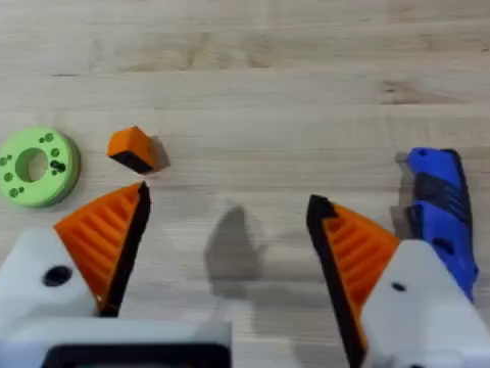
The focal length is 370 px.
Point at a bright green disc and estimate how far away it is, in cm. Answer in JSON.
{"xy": [34, 141], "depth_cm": 40.4}
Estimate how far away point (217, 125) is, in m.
0.403
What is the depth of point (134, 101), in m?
0.419
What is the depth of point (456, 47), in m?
0.386
